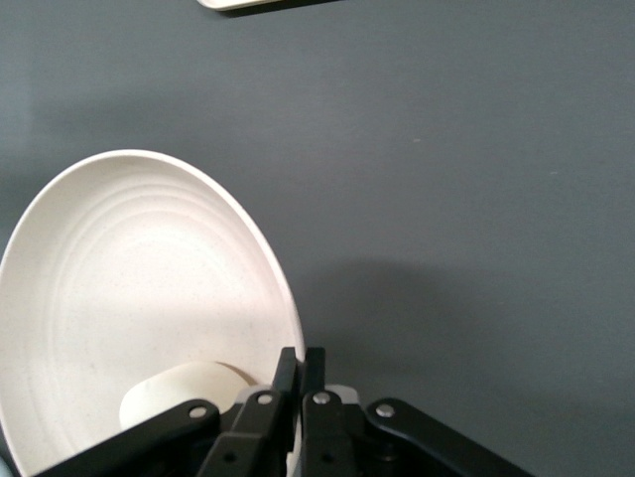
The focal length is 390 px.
Q1. what is distance of the surface at (447, 429) to the camera
Report lengths in m.
A1. 0.101

Q2. How far does the camera sit from the surface at (185, 285)? Report lengths in m.
A2. 0.200

Q3. Determine whether the surface at (275, 278) or the surface at (403, 95) is closer to the camera.
A3. surface at (275, 278)

Q4. What is the distance between the camera and the surface at (131, 267)? Report lengths in m.
A4. 0.209

Q5. Taking depth into account, what's the distance between the surface at (317, 298) and the surface at (185, 285)? Report lengths in m.
A5. 0.177

Q6. For this image, determine the depth of the surface at (362, 324). Report lengths in m.
A6. 0.347

Q7. From the camera's point of view, is the surface at (317, 298) more than 0.3 m away?
A7. Yes

